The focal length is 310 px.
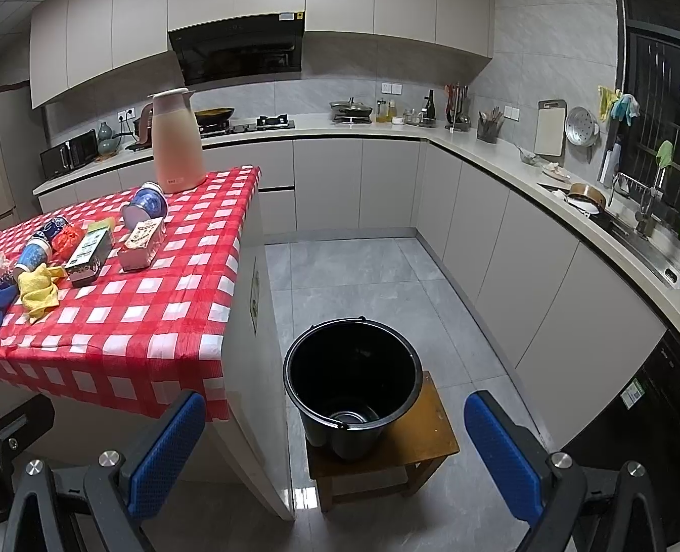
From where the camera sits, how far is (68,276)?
391 millimetres

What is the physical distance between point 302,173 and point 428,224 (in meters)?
0.906

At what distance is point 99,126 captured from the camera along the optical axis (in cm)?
180.8

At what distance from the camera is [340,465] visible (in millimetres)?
582

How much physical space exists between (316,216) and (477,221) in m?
1.101

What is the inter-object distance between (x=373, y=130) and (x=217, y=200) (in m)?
1.544

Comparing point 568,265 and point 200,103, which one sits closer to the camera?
point 568,265

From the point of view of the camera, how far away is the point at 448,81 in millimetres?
2112

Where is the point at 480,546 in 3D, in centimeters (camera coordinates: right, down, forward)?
(48.8, 89.5, 66.2)

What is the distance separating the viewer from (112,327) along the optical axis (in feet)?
0.977

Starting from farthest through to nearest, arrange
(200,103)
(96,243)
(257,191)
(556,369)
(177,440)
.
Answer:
(200,103)
(556,369)
(257,191)
(96,243)
(177,440)

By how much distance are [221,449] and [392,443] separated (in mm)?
386

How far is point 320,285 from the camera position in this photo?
1840 millimetres

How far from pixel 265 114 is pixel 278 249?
1.086 metres

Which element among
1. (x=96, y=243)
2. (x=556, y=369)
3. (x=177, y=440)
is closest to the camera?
(x=177, y=440)

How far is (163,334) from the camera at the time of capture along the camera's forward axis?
0.290 m

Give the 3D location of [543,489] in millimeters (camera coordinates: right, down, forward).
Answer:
(55, 55, 54)

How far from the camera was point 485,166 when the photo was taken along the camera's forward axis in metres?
1.302

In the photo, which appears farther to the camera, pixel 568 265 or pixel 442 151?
pixel 442 151

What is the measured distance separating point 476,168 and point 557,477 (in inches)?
62.36

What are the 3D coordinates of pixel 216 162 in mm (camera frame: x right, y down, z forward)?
(-780, -736, 1778)

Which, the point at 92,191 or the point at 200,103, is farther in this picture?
the point at 200,103

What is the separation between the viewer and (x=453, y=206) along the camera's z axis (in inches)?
66.07
